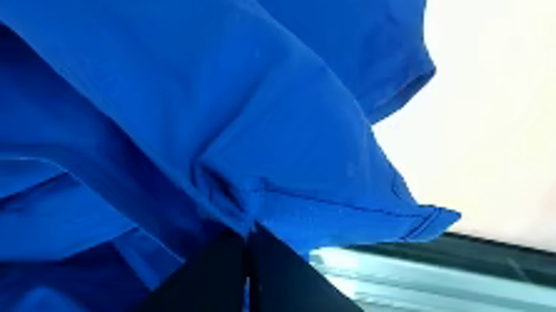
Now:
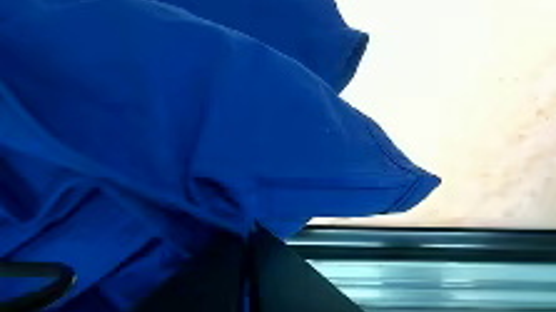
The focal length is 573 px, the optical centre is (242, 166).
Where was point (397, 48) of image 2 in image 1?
[506, 42]
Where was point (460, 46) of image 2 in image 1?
out of view
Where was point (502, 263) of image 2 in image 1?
[540, 286]
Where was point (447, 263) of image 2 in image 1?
[485, 276]
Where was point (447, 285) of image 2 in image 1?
[479, 298]
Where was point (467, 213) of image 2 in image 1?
[522, 230]
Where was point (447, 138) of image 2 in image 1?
[527, 150]
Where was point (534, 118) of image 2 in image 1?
out of view
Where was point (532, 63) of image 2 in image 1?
out of view
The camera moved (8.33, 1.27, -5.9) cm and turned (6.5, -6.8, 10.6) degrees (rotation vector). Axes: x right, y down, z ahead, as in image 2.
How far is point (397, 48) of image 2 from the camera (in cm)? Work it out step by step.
In image 1: (506, 42)
Lens distortion: small
With the camera's turn undone = (506, 42) rotated by (-6.5, 6.8, -10.6) degrees = (563, 49)
Parallax in x = 563 − 397 = 166 px
Pixels from centre = 563 − 242 = 321 px
Depth = (focal length × move right − pixels from centre × move ahead) ÷ parallax = (573 × 8.33 − 321 × (-5.9)) ÷ 166 = (4773.09 − (-1893.9)) ÷ 166 = 6666.99 ÷ 166 = 40.2 cm
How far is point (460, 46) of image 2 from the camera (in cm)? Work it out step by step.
In image 1: out of view, so can't triangulate
Depth by eye ≈ 40.0 cm
